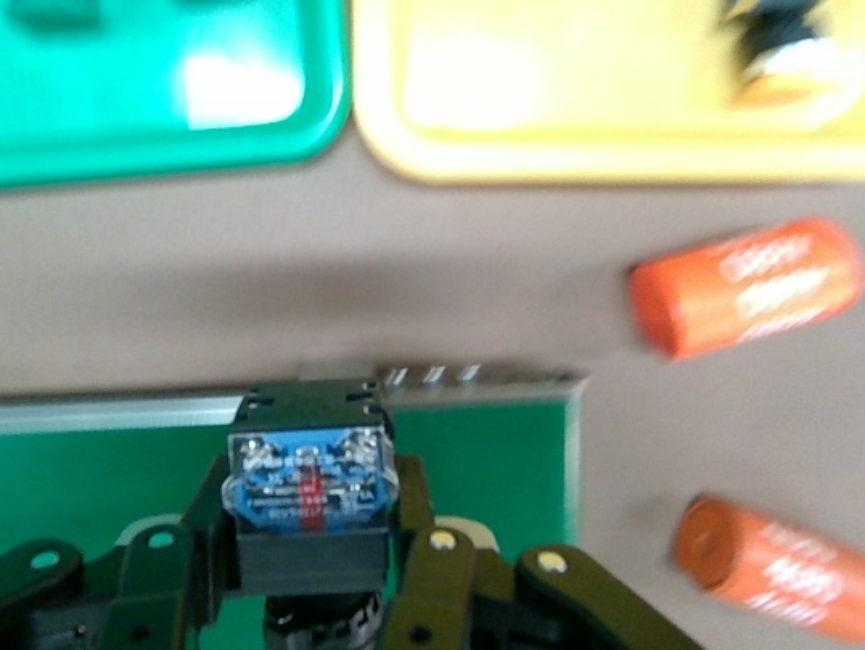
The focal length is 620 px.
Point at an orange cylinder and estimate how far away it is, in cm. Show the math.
Position in the image: (746, 282)
Opposite edges: (734, 237), (762, 334)
Size in the image = √((762 − 734)² + (334 − 237)²) = 101 px
Physical size ≈ 4.6 cm
Distance = focal length × physical size ÷ size in the image = 620 × 4.6 ÷ 101 = 28.2 cm
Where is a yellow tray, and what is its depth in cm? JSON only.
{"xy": [566, 55], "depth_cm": 29.0}
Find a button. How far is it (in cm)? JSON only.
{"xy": [312, 486], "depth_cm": 13.2}
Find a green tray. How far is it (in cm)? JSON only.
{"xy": [246, 121], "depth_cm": 28.8}
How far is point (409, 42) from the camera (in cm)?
28.6
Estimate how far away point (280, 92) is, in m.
0.287
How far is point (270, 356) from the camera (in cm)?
30.4
